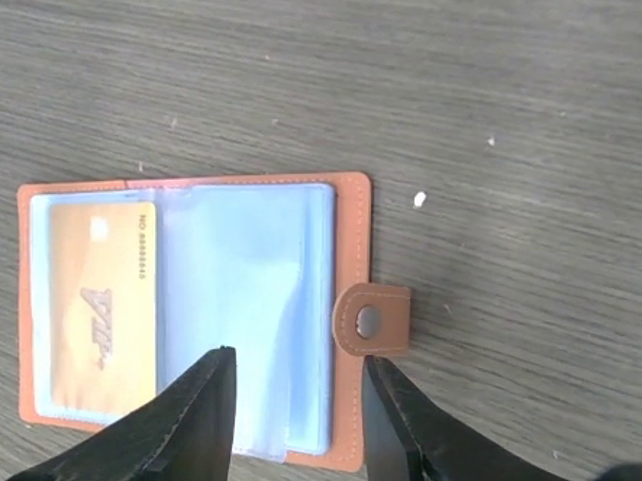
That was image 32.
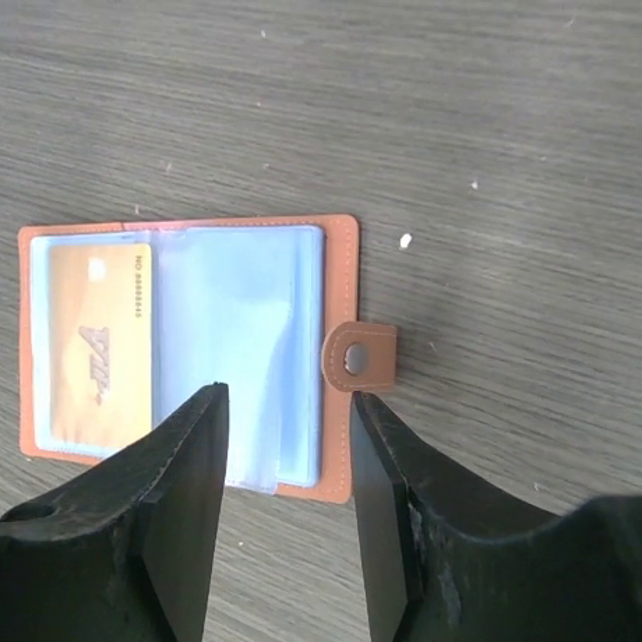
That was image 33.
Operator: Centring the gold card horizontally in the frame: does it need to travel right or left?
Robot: right
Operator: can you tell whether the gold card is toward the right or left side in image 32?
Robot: left
